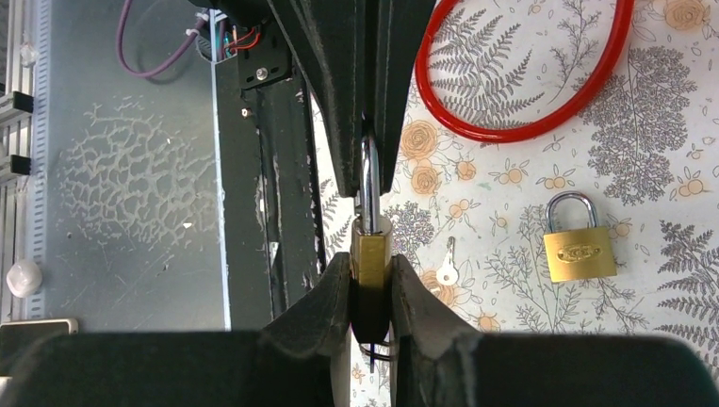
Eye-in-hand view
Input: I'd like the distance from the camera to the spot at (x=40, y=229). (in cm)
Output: Close to 63.2 cm.
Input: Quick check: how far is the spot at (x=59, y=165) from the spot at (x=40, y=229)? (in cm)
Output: Around 10.2 cm.
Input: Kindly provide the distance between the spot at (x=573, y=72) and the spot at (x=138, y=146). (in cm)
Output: The distance is about 53.3 cm.
